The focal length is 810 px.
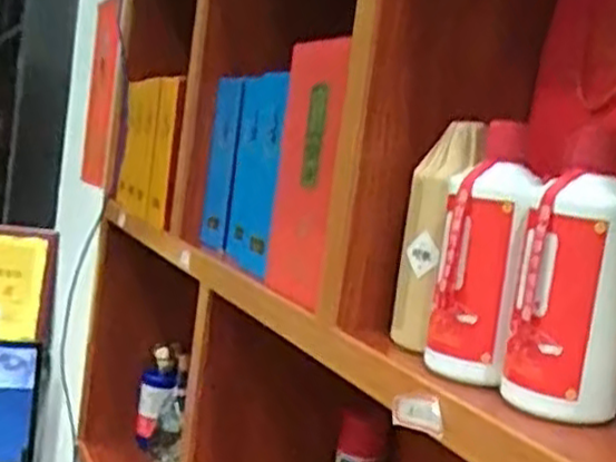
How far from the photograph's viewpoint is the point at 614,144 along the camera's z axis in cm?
52.3

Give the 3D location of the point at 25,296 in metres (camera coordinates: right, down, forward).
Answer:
(-0.683, 0.159, 1.991)

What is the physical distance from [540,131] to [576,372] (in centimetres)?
28.9

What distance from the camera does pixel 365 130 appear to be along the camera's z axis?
0.69m

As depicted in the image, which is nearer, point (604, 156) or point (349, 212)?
point (604, 156)

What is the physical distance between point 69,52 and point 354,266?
141.1 cm

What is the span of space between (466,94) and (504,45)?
6.1 centimetres

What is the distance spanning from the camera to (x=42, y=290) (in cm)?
203.8

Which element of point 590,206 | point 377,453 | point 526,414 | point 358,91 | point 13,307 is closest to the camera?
point 590,206

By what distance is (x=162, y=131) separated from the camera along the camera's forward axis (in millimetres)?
1336

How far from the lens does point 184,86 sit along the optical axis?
1.14 m

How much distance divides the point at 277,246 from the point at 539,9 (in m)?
0.35

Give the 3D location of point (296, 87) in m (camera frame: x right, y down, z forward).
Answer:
(-0.011, -0.142, 0.803)

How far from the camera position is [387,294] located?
718 mm

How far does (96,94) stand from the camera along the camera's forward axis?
1523 mm

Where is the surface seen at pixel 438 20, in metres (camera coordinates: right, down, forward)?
(0.110, -0.177, 0.681)

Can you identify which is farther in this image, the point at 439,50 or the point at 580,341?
the point at 439,50

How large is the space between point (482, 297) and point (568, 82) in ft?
0.82

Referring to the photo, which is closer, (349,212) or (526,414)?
(526,414)

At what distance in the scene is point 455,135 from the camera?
64.9 cm

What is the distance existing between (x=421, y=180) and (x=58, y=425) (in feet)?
5.18

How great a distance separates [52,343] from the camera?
193.0cm

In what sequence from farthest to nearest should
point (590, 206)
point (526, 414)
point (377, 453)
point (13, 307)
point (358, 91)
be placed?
point (13, 307) > point (377, 453) > point (358, 91) > point (526, 414) > point (590, 206)
